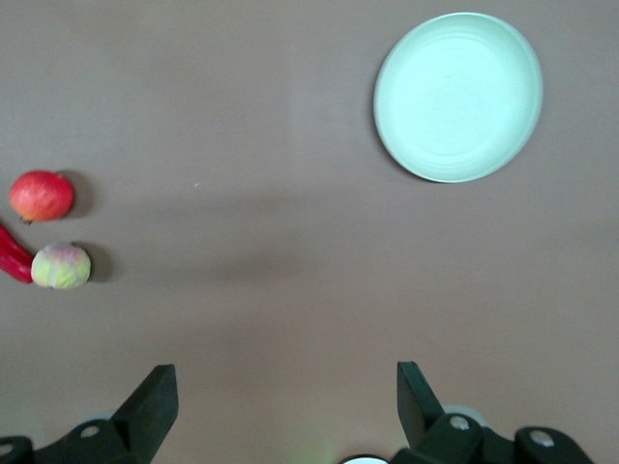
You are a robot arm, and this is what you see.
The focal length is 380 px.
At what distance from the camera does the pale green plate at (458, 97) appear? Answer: 53.1 centimetres
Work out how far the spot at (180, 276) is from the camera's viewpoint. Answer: 61.8 centimetres
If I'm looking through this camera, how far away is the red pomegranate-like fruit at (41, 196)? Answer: 53.1 centimetres
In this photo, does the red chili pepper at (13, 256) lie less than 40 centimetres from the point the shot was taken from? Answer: no
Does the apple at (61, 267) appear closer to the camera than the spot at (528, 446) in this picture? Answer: no
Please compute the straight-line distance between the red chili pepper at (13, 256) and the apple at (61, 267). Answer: 11.2 centimetres
